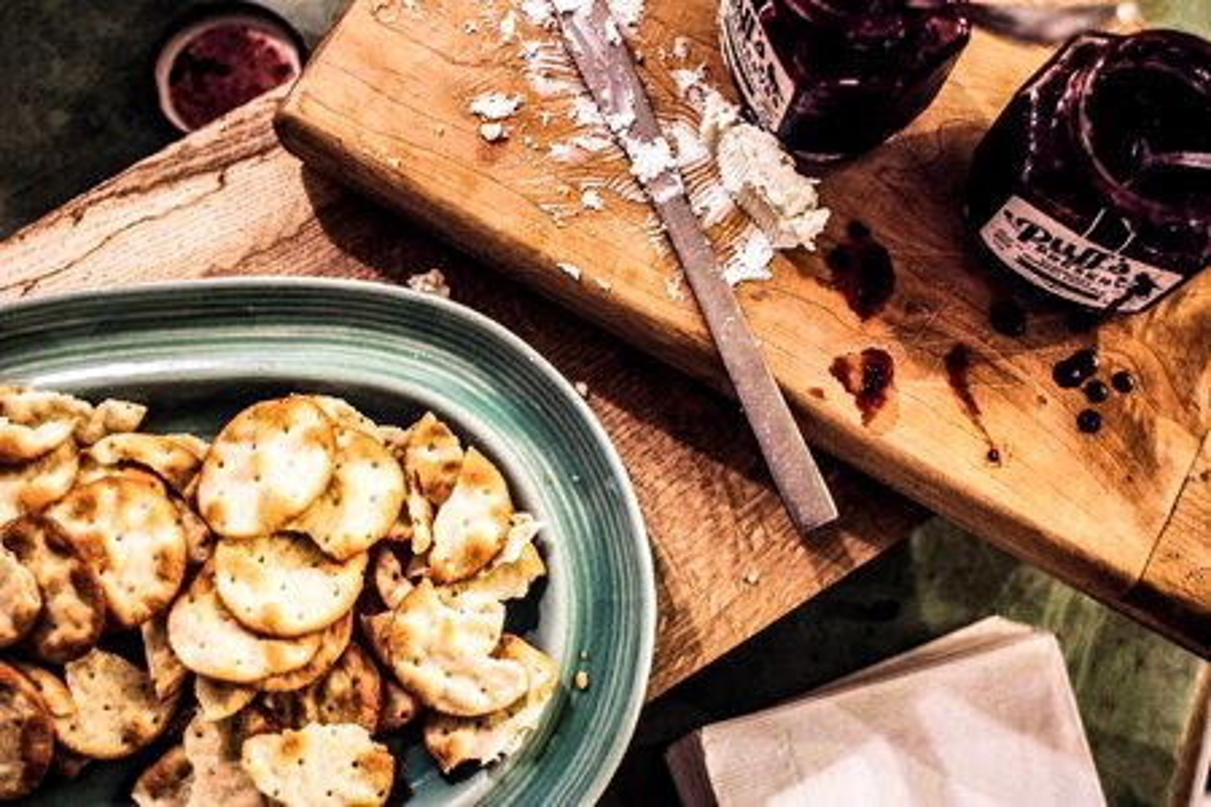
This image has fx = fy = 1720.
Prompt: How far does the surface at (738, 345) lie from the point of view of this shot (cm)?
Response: Looks like 53.9 centimeters.

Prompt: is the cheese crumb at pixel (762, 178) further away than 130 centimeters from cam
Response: no

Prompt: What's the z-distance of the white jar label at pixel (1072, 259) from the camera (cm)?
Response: The camera is 52.4 centimeters from the white jar label at pixel (1072, 259).

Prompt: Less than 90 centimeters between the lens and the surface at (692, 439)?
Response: yes

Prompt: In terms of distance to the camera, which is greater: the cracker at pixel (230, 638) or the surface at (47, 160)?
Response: The surface at (47, 160), by depth.

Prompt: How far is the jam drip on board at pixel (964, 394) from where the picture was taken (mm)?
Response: About 548 millimeters from the camera.

